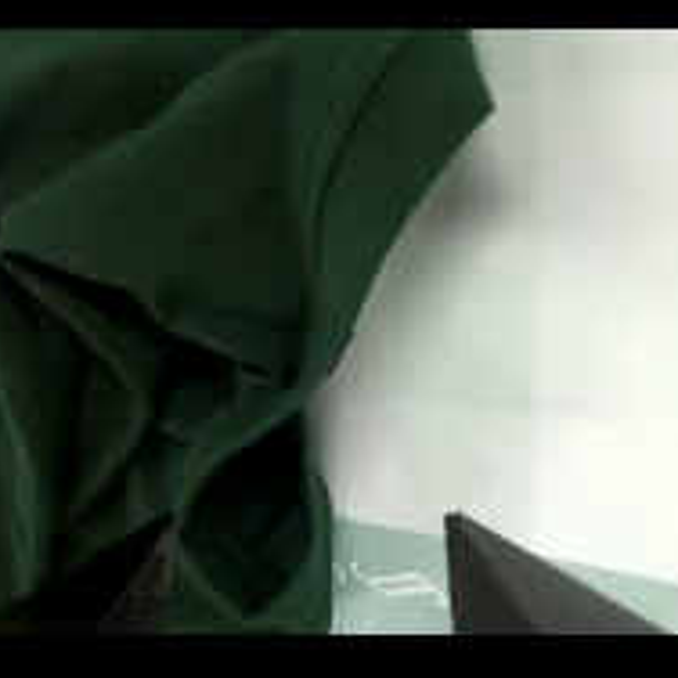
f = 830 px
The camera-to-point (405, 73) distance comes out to 20.3 cm.
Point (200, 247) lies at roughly 23.1 cm from the camera.
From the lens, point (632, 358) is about 20.2 cm away.
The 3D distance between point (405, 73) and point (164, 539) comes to 12.3 cm.
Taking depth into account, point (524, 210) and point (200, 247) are 8.8 cm apart.
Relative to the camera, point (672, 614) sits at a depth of 21.3 cm.
